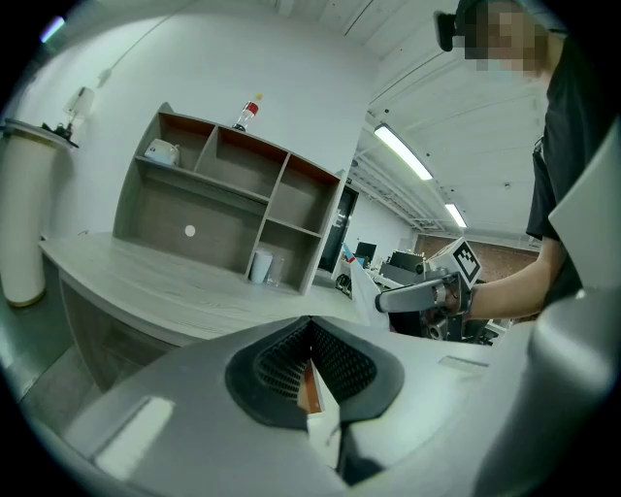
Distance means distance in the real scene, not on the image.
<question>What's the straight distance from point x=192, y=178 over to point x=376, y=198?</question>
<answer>4219 mm.</answer>
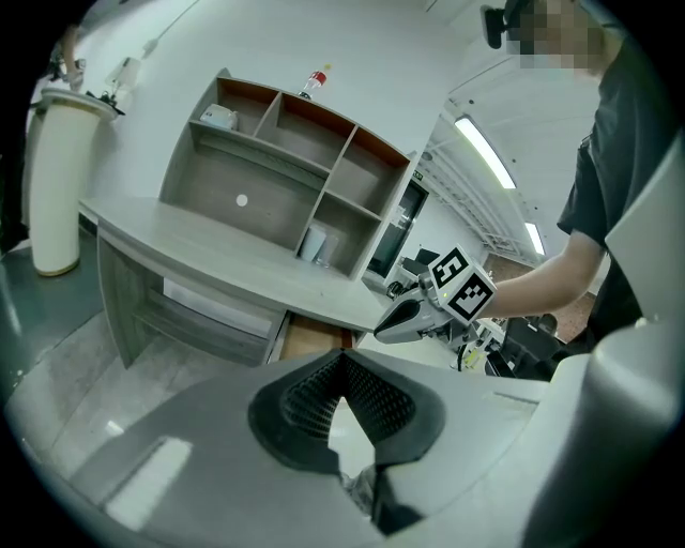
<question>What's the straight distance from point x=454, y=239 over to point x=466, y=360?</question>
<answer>3257 mm.</answer>
